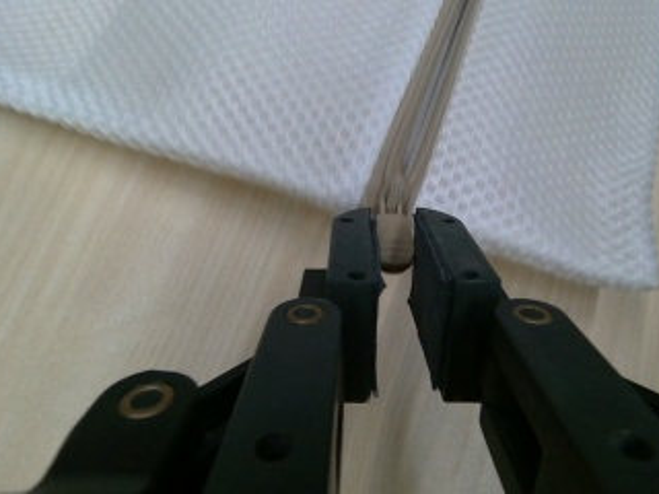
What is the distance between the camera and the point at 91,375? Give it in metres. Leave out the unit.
0.129
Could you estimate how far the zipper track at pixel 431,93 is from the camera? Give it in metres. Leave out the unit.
0.138
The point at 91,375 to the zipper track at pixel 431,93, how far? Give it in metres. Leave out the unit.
0.129
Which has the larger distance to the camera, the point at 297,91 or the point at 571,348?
point at 297,91
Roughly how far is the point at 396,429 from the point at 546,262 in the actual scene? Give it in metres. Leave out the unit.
0.068
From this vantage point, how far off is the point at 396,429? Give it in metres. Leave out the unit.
0.125
